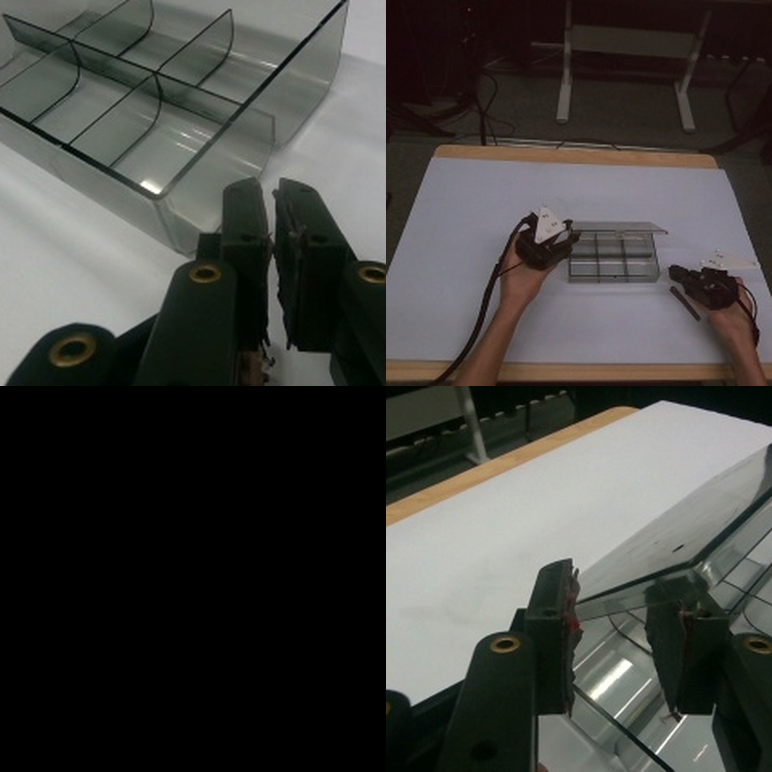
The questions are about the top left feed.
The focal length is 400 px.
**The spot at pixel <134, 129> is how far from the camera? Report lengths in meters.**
0.192

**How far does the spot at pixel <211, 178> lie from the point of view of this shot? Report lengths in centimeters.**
12.9

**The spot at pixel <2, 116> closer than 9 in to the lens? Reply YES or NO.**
YES.

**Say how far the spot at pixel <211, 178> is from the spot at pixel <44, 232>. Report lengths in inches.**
3.2

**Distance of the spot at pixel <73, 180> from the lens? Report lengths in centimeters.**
16.5

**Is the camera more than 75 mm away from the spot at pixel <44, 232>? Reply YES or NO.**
YES.

